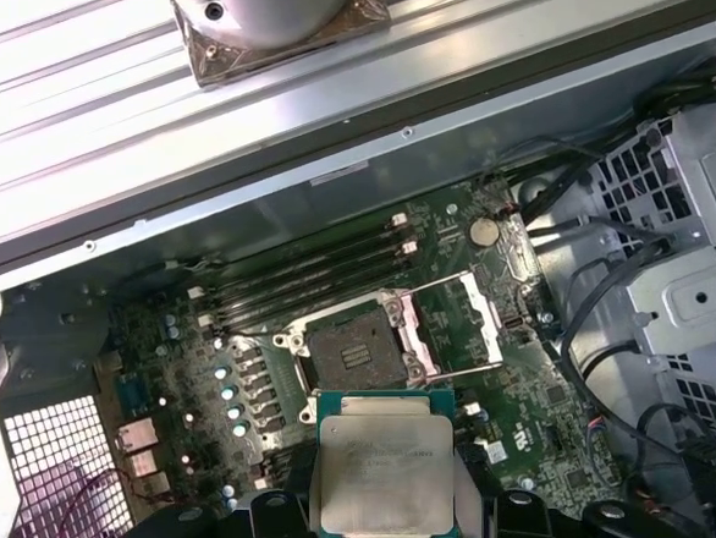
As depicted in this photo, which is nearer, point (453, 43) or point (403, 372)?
point (403, 372)

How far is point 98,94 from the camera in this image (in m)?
0.386

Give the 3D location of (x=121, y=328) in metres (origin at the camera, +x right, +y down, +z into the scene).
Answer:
(-0.168, 0.042, 0.343)

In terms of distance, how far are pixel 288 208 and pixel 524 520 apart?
20.3 cm

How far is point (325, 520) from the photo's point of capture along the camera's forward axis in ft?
0.502

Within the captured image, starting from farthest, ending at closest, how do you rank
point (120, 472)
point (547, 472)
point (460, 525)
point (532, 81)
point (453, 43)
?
1. point (453, 43)
2. point (547, 472)
3. point (120, 472)
4. point (532, 81)
5. point (460, 525)

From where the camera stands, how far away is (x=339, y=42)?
38.4 centimetres

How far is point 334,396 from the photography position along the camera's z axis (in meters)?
0.158

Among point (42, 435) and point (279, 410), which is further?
point (279, 410)

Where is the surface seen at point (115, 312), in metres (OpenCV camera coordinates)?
(-0.173, 0.031, 0.344)

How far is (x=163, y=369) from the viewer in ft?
1.114

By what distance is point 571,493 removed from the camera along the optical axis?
32.6 cm

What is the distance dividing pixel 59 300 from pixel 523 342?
286 millimetres

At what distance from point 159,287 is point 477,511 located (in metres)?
0.282

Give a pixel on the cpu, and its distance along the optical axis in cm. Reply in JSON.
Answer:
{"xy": [383, 475], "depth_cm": 15.3}

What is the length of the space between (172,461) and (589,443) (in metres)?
0.281

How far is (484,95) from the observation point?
0.654 ft

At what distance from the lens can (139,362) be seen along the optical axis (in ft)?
1.112
